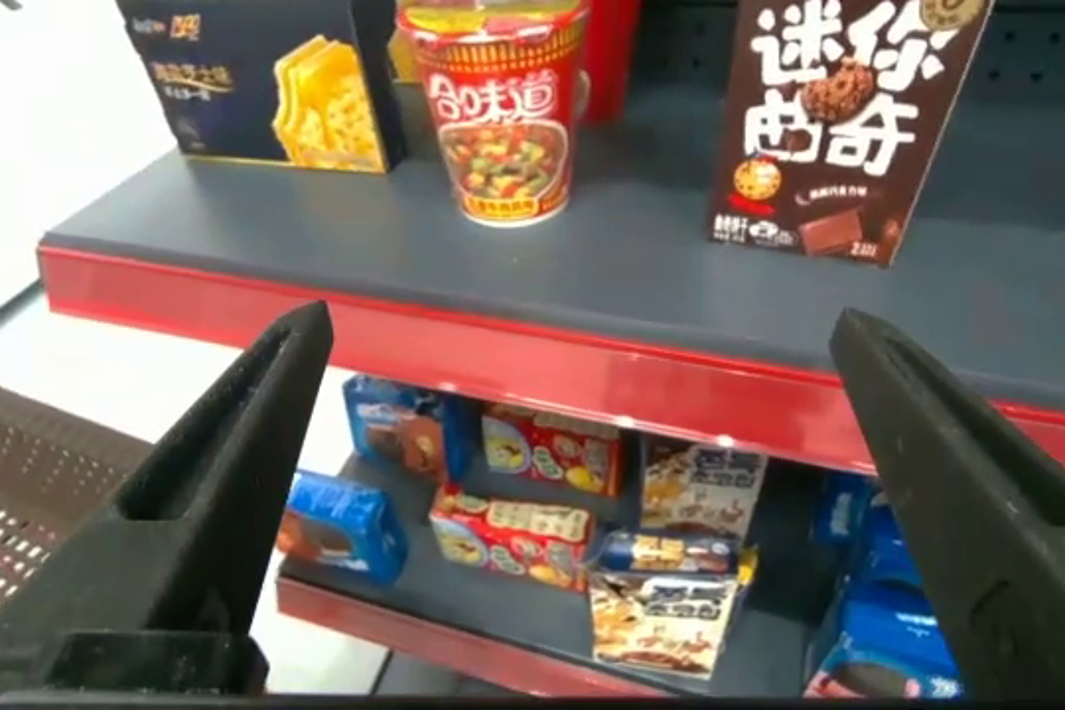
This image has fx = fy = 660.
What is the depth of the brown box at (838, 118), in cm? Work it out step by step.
Actual size ~ 8.7 cm
Edge pixels: (726, 102), (939, 133)
Apparent size = sqrt((939 - 726)**2 + (133 - 102)**2) = 215 px
Distance from the camera = focal length * actual size / apparent size = 660 * 8.7 / 215 = 26.7 cm
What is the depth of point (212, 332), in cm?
36.1
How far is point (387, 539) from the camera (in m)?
0.596
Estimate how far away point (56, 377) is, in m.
1.419
